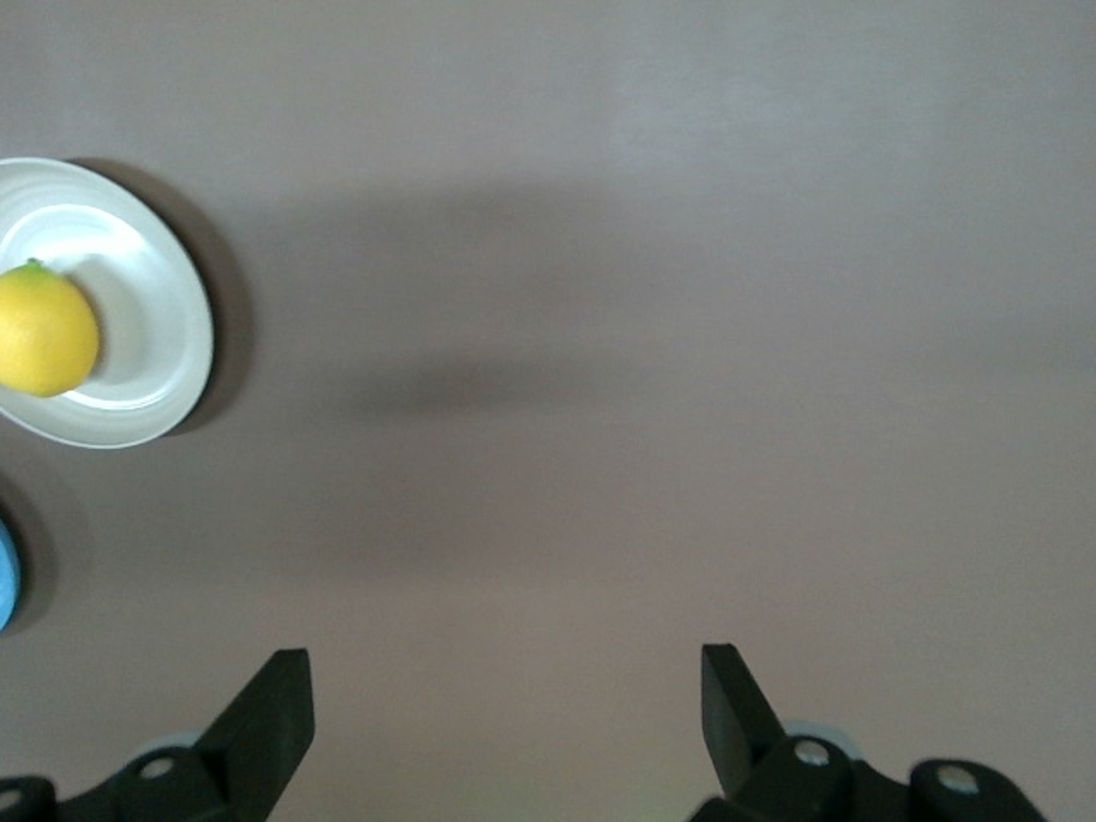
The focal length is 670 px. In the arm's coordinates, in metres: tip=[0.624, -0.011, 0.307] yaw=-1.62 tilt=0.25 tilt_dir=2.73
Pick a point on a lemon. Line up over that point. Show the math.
Lemon: at (47, 321)
Going straight down, the gripper lands at: (571, 347)
Offset right in the image ~ -0.332 m
Offset up in the image ~ 0.029 m
Image right, in the arm's axes = (cos(yaw), sin(yaw)) = (cos(-1.62), sin(-1.62)) = (-0.049, -0.999)
Image up, in the arm's axes = (-sin(yaw), cos(yaw)) = (0.999, -0.049)
Move = offset right * image right + offset up * image up = -0.332 * (-0.049, -0.999) + 0.029 * (0.999, -0.049) = (0.045, 0.330) m
Target = tip + move = (0.624, -0.011) + (0.045, 0.330) = (0.669, 0.319) m
Distance to move = sqrt(0.045**2 + 0.330**2) = 0.333 m
Lined up before the move (within 0.02 m)? 0.333 >= 0.02, so no
